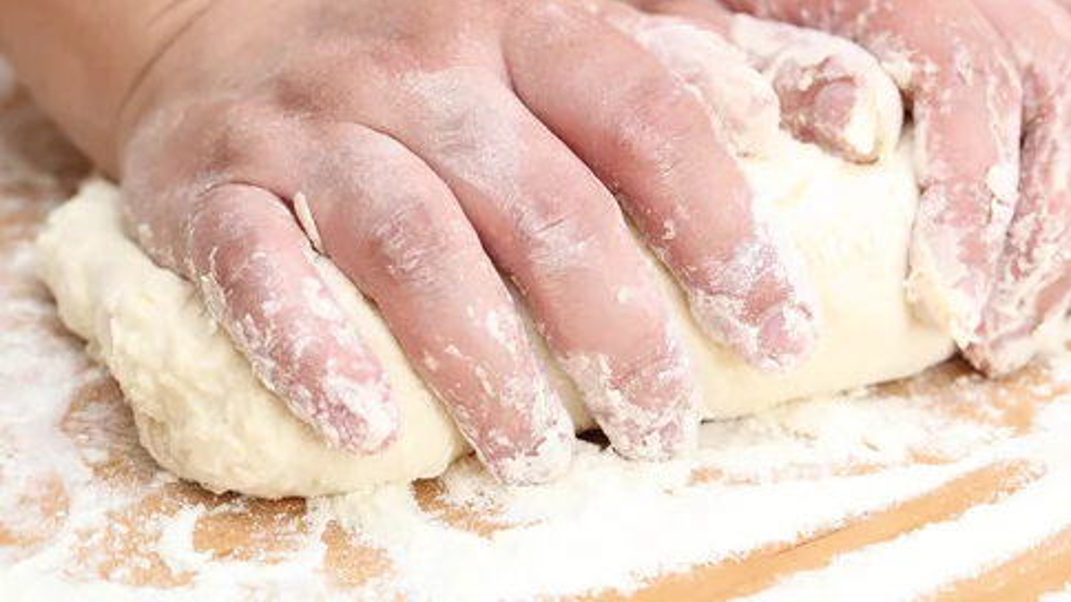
The spot at pixel (744, 372) is how far from the camera?
Answer:
Approximately 56.1 centimeters.
how far is it the ball of dough at (284, 452) to the spot at pixel (138, 209)
Answer:
Roughly 8.4 centimeters in a straight line.
At what distance from the camera does the ball of dough appear?
Answer:
53.4 centimeters, roughly.
Determine whether the spot at pixel (788, 432) is located at a distance greater than 30 centimeters from the camera. Return a boolean.
Answer:
True
the depth at the spot at pixel (209, 461)?
Answer:
Around 53.8 centimeters.
Is the spot at pixel (138, 209) nearer than 40 centimeters to the camera or not? Return a boolean.
Answer:
False
